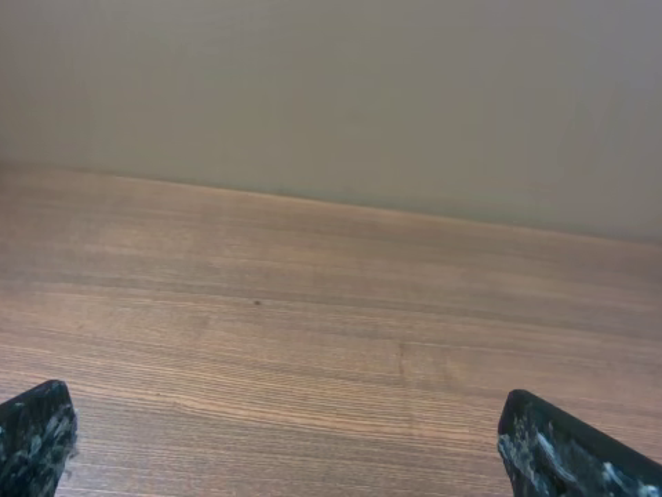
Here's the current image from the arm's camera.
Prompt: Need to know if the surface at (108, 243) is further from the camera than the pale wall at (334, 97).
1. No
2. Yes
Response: 1.

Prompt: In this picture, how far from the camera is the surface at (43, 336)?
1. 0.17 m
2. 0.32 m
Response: 2.

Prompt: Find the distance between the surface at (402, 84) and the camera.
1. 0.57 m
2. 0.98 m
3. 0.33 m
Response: 1.

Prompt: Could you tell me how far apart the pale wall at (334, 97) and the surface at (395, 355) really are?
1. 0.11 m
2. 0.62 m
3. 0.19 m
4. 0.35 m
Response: 4.

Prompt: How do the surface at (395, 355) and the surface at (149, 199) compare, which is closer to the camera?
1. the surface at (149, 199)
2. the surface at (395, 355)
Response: 2.

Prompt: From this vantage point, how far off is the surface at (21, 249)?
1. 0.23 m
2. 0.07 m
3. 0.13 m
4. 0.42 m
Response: 4.

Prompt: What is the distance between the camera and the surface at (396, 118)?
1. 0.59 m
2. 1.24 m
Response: 1.

